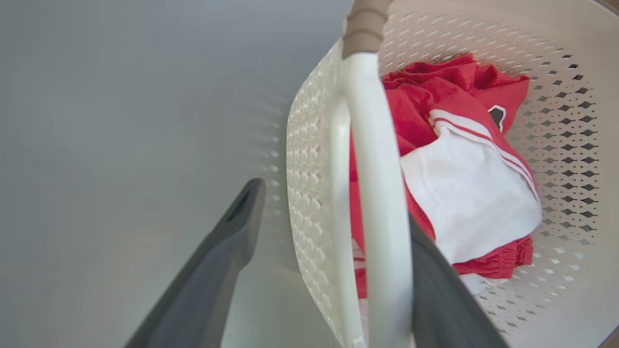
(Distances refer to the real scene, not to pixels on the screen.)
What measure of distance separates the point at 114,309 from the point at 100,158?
0.341ft

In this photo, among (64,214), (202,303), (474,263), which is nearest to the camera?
(202,303)

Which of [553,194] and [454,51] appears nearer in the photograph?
[454,51]

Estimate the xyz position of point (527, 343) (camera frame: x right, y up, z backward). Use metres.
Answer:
(0.153, -0.119, -0.179)

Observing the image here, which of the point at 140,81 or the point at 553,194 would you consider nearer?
the point at 140,81

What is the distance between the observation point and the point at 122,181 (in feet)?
0.583

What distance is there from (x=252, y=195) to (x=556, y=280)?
26.6 centimetres

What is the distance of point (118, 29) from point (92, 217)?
127 millimetres

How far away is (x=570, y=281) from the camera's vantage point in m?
0.206

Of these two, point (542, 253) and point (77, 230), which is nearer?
point (77, 230)

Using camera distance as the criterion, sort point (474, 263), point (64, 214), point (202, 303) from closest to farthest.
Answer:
point (202, 303), point (64, 214), point (474, 263)

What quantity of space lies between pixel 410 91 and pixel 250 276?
0.186 m

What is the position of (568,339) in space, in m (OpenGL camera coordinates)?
(0.180, -0.116, -0.175)

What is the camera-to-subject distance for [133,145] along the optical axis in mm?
179

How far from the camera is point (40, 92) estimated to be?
0.155 m

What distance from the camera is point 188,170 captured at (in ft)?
0.638

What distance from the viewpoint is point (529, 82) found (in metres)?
0.213

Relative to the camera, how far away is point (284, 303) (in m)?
0.230

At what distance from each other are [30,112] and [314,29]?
21.1cm

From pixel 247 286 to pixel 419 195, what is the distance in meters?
0.152

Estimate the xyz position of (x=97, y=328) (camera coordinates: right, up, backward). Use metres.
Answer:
(-0.144, -0.105, -0.173)

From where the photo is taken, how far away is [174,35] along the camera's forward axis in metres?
0.186

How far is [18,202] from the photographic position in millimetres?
154
